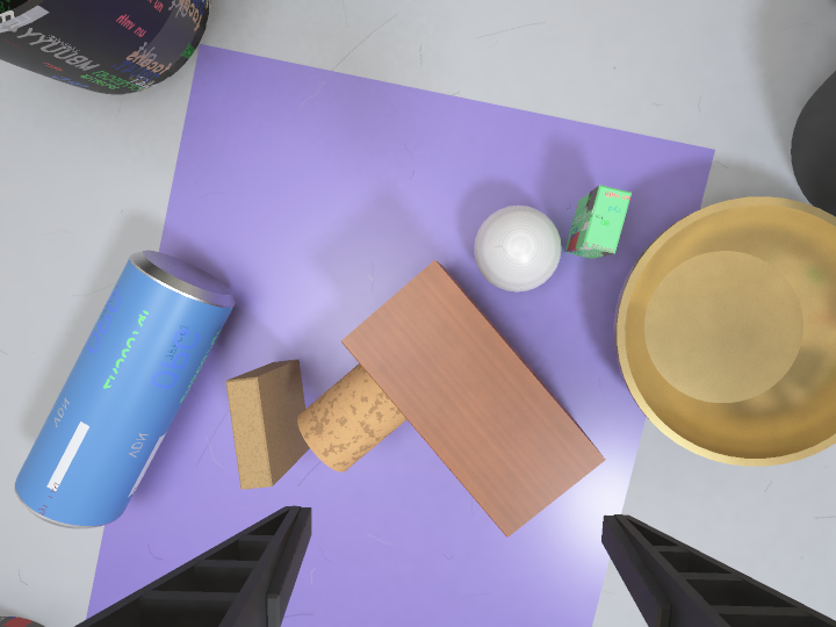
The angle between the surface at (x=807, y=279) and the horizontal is 44 deg.
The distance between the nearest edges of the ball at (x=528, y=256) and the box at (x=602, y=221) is 0.005 m.
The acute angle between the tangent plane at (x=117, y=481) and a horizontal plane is 60 deg.
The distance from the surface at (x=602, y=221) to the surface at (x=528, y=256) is 0.034 m.
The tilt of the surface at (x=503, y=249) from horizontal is 22 deg.
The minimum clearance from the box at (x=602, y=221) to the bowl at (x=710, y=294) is 0.013 m.
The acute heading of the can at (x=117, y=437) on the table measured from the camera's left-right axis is 61 deg.
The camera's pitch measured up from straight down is 6 deg.
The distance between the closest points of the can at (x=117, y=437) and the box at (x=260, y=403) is 0.026 m.
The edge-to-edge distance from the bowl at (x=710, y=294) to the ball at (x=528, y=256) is 0.031 m.
